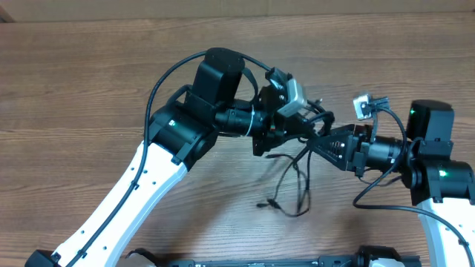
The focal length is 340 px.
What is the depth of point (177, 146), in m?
0.44
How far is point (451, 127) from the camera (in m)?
0.51
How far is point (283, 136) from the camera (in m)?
0.56
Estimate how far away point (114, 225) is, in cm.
40.2
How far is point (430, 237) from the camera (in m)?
0.47
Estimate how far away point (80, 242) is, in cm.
39.4
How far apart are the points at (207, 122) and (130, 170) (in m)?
0.12
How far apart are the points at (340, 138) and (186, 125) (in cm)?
27.4
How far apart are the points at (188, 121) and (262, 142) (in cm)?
12.2
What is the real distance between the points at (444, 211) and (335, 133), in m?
0.22
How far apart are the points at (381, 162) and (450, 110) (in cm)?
12.9
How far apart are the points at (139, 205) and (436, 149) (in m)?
0.44
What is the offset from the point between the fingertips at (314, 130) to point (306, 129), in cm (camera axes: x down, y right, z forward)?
-0.2, -1.6, -1.8
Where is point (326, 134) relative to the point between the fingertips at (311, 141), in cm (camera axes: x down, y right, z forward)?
-1.2, 2.9, -0.1
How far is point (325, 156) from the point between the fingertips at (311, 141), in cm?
4.1
